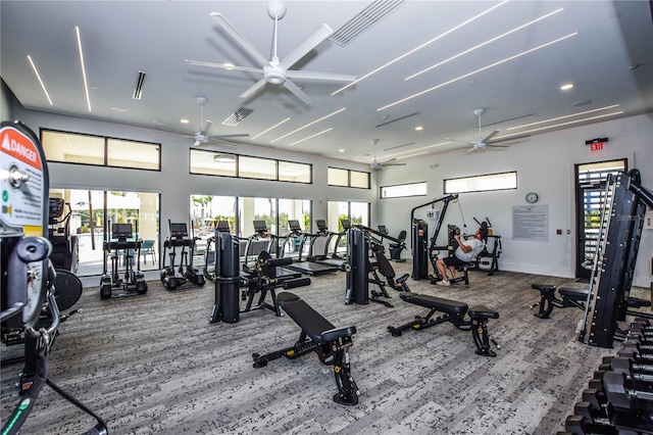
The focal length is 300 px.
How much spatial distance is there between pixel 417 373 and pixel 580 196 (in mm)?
7008

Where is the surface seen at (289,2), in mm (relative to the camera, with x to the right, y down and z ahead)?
(-381, -2196, 3041)

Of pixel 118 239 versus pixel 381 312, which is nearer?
pixel 381 312

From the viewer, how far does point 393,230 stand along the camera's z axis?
1138 centimetres

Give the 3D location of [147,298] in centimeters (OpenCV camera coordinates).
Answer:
(-336, 152, 558)

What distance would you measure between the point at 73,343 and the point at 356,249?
3.97 meters

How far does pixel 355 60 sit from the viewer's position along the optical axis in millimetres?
4137

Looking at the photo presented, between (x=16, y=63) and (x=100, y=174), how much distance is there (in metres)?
2.86

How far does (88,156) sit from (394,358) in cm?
755

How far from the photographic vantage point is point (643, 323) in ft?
8.01

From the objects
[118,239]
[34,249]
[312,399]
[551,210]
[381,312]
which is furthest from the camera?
[551,210]

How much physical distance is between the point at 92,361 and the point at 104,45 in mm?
3731

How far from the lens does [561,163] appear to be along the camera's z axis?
733cm

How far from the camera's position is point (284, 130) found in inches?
290

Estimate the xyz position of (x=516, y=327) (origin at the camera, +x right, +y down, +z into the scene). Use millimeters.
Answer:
(2559, 1475, 4000)

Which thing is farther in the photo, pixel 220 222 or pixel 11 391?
pixel 220 222

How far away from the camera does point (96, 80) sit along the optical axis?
184 inches

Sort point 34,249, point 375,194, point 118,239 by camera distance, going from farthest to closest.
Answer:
point 375,194 > point 118,239 > point 34,249

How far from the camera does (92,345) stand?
3.45 metres

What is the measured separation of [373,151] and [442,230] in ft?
11.4

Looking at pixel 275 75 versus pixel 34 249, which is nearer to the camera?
pixel 34 249

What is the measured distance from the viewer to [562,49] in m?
3.87

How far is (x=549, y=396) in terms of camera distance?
8.04 feet
